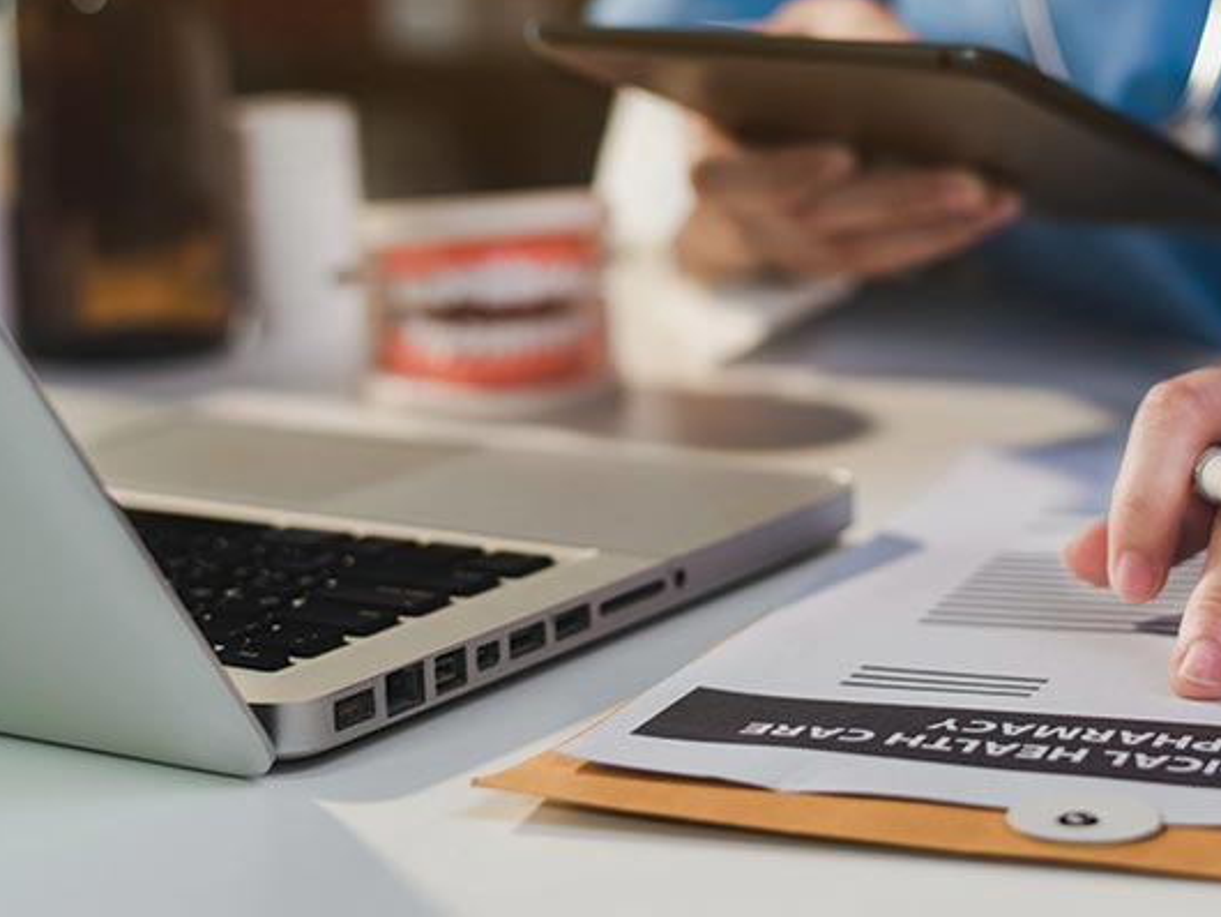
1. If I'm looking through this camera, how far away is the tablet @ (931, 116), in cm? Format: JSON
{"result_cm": 93.3}
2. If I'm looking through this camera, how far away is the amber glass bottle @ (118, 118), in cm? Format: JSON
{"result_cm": 112.7}
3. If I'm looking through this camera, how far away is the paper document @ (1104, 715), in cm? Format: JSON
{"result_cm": 71.1}
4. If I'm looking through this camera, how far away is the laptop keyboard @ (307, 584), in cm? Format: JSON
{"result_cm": 76.7}
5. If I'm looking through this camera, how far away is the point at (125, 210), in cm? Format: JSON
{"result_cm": 113.0}
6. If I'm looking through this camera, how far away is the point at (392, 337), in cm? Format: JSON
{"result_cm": 105.7}
